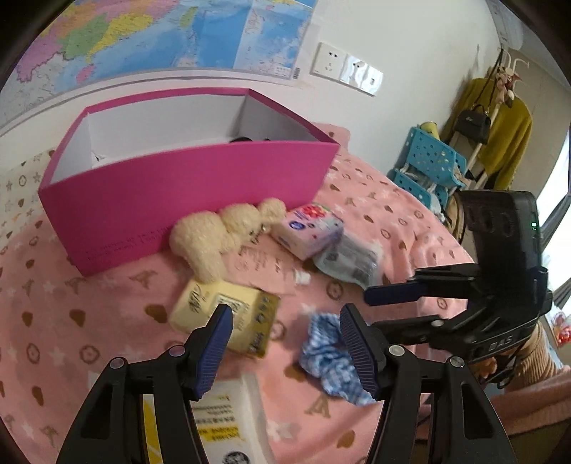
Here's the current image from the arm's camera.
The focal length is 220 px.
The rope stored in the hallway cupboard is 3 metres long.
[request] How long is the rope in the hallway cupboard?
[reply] The rope is 3 metres long.
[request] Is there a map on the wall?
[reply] Yes, there is a map on the wall.
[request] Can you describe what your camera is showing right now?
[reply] My gripper is above a pink patterned cover with an open box, a knotted cream soft item and several packets on it, with a map on the wall behind.
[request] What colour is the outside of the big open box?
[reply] The outside of the box is magenta.
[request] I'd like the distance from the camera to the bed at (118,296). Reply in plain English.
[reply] About 5.8in.
